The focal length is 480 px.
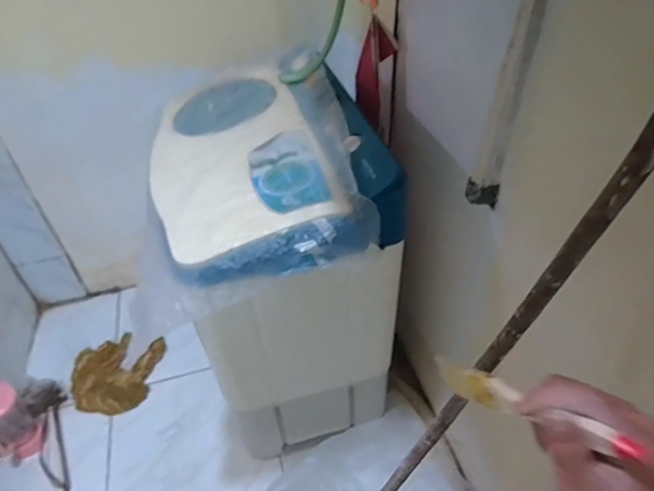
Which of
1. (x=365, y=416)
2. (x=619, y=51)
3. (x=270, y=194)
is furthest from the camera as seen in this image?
(x=365, y=416)

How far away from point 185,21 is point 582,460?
1588 millimetres

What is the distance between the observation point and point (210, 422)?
4.993ft

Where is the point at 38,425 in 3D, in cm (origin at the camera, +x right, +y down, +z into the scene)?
(-91.5, 57.1, 153.1)

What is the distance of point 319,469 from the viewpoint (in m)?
1.338

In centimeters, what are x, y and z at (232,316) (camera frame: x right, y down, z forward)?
(-19.1, 14.3, 97.6)

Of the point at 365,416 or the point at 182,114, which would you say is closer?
the point at 182,114

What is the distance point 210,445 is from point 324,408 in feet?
1.355

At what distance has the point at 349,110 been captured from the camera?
1.074 m

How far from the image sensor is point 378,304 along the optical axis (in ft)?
3.670

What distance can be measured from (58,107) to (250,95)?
736mm

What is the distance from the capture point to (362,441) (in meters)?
1.355

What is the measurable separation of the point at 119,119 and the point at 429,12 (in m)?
1.134

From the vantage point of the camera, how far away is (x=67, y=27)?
143.6 centimetres

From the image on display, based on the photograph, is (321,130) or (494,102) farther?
(321,130)

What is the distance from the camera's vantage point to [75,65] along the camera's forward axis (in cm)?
150.6

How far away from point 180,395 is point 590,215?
4.693 feet

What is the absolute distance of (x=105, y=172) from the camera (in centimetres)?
170.9

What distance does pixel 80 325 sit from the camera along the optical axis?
197.3 cm

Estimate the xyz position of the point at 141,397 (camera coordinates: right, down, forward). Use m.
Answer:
(-0.616, 0.505, 1.604)

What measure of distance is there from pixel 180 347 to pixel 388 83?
3.703ft

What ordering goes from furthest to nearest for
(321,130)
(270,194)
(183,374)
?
(183,374), (321,130), (270,194)

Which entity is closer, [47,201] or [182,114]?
[182,114]
